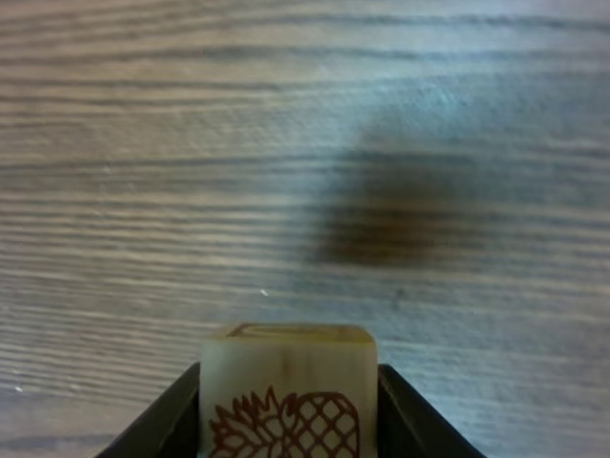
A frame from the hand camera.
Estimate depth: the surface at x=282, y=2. 137 millimeters
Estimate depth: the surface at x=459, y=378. 143 millimeters
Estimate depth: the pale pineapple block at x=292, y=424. 81 millimeters
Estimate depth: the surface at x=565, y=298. 134 millimeters
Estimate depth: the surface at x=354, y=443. 81 millimeters
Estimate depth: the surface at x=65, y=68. 153 millimeters
